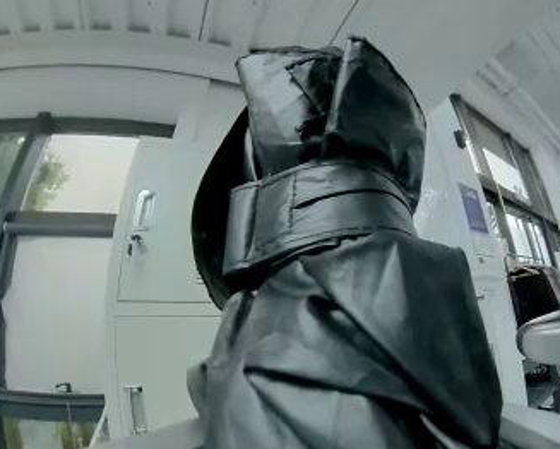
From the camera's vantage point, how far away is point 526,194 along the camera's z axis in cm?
299.2

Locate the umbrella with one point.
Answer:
[339,350]

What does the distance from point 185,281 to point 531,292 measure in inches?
93.69

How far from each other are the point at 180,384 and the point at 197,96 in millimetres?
1425

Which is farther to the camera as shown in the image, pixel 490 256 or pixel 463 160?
pixel 463 160

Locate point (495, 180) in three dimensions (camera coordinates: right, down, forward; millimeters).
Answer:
(2833, -744, 2720)

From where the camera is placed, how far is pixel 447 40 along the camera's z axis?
116.8 centimetres

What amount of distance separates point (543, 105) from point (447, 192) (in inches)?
175.88

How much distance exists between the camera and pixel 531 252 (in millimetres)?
2367

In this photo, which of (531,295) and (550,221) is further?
(550,221)

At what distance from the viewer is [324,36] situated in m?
1.47

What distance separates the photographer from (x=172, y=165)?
29.73 inches

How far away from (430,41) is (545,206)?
14.498ft

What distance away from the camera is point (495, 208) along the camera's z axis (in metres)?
2.41

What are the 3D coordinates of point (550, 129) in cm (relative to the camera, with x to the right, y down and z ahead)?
(529.9, -239.8, 341.4)

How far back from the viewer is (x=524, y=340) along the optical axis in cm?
10.6

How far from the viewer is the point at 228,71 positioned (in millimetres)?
1509
